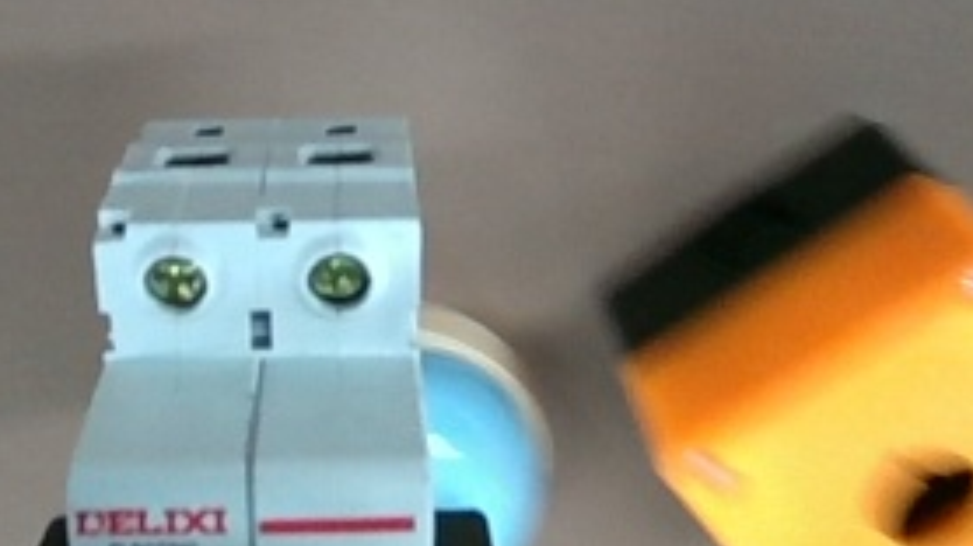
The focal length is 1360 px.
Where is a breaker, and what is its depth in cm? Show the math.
Location: (250, 495)
Edges: (71, 505), (432, 505)
Size in the image = 432 - 71 = 361 px
True size: about 3.5 cm
Depth = focal length * true size / size in the image = 1360 * 3.5 / 361 = 13.2 cm
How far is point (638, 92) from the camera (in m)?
0.277
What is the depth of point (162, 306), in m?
0.147
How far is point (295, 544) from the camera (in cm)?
13.0
